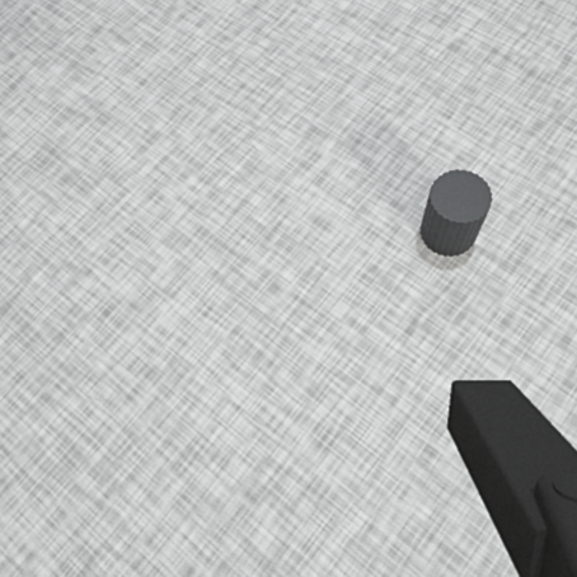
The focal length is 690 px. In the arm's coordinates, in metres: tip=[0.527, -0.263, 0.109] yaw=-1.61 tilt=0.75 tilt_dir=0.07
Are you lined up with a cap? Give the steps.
Cap: at (455, 212)
Where the gripper would land if lowered straight down: (267, 495)
Offset right in the image ≈ 0.071 m
Offset up in the image ≈ 0.095 m
Image right, in the arm's axes = (cos(yaw), sin(yaw)) = (cos(-1.61), sin(-1.61)) = (-0.039, -0.999)
Image up, in the arm's axes = (-sin(yaw), cos(yaw)) = (0.999, -0.039)
Move = offset right × image right + offset up × image up = 0.071 × (-0.039, -0.999) + 0.095 × (0.999, -0.039) = (0.092, -0.075) m
Goal = tip + move = (0.527, -0.263) + (0.092, -0.075) = (0.619, -0.338) m
Distance to move = √(0.092² + (-0.075)²) = 0.119 m
Lined up (within 0.02 m)? 0.119 ≥ 0.02, so no
